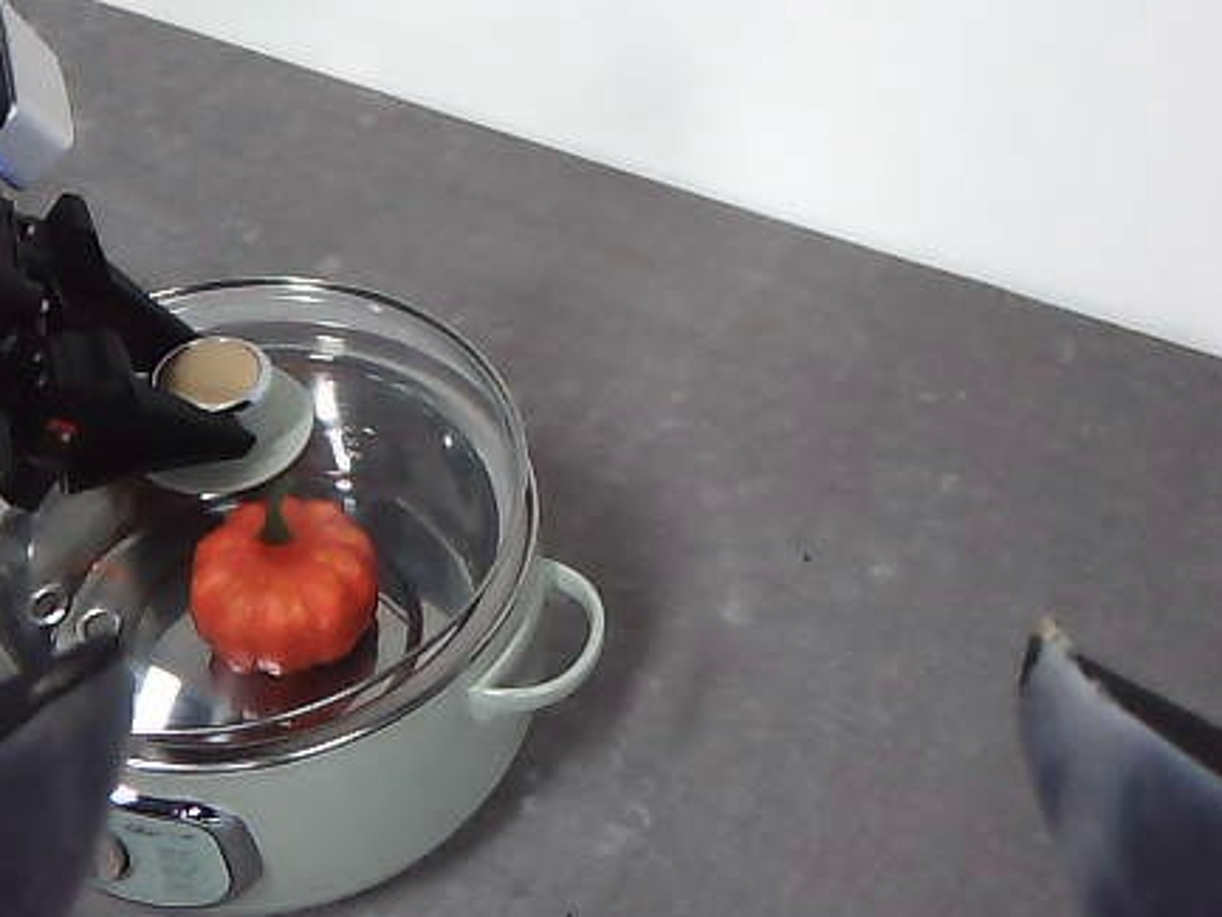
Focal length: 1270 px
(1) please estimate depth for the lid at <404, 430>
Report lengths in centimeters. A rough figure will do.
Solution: 59
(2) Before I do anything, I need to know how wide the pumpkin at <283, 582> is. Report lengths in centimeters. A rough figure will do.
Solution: 8
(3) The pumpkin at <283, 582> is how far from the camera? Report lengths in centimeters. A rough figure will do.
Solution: 54
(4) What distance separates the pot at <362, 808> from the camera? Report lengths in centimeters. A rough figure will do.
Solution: 48
